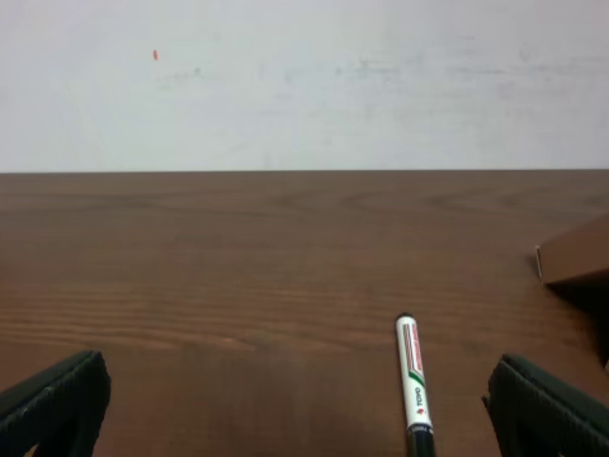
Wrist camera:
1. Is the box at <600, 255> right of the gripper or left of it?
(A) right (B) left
A
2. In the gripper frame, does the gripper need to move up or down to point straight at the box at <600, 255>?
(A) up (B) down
B
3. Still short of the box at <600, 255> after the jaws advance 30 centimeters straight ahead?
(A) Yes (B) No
B
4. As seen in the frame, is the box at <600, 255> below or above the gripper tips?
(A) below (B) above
B
